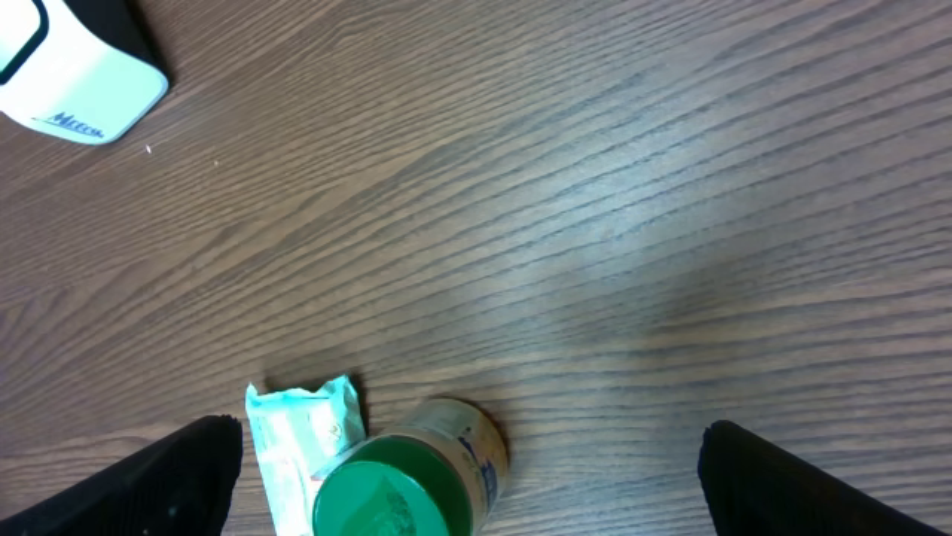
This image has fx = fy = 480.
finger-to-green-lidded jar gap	4.3 inches.
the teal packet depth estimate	10.8 inches.
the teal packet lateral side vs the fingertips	Left.
